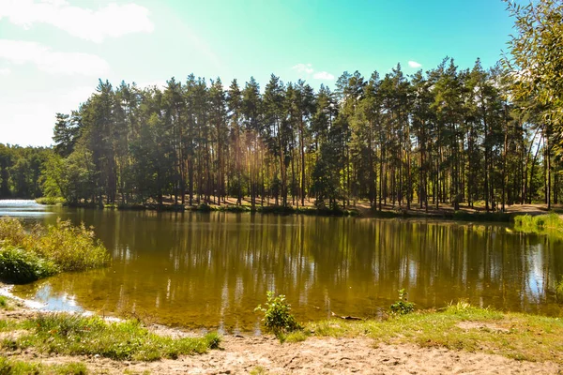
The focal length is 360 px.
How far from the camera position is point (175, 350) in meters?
6.54

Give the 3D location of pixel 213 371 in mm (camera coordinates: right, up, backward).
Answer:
(-1081, -2931, -5758)

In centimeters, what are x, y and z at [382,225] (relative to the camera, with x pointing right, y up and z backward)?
(1188, -447, -4266)

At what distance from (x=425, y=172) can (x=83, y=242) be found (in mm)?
52967

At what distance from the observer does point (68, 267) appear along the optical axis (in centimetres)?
1548

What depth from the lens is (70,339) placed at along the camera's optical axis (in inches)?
254

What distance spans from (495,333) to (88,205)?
69073 mm

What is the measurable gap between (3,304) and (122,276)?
555 cm

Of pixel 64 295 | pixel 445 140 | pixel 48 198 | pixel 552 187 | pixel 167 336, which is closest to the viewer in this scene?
pixel 167 336

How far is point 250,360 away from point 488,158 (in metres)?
60.1

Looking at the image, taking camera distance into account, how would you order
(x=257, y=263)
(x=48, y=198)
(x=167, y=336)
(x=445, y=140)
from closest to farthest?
1. (x=167, y=336)
2. (x=257, y=263)
3. (x=445, y=140)
4. (x=48, y=198)

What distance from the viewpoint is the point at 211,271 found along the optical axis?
1625cm

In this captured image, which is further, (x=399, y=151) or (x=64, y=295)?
(x=399, y=151)

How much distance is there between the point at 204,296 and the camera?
1225 cm

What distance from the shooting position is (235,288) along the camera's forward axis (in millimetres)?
13492

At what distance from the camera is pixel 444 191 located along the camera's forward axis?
6391cm

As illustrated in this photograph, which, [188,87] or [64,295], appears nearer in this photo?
[64,295]

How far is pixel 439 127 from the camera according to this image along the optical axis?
178ft

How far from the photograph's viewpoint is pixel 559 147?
328 inches

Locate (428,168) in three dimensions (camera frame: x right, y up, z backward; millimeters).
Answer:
(23841, 3123, -58812)

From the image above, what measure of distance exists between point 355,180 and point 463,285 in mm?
45694

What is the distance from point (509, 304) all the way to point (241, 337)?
9495 millimetres

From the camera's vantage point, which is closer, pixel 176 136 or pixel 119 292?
pixel 119 292
